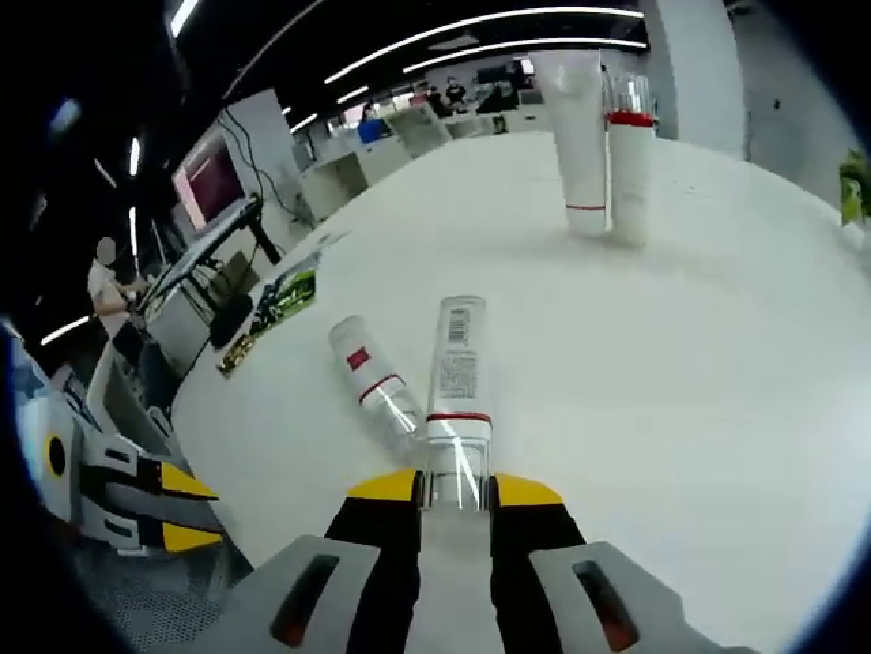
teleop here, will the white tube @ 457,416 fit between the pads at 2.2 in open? yes
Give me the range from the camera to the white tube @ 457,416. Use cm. Close to 11.3 cm.
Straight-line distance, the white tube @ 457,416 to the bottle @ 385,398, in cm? Best guess: 5.4 cm.
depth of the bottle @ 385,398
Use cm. I'd estimate 15.1 cm.
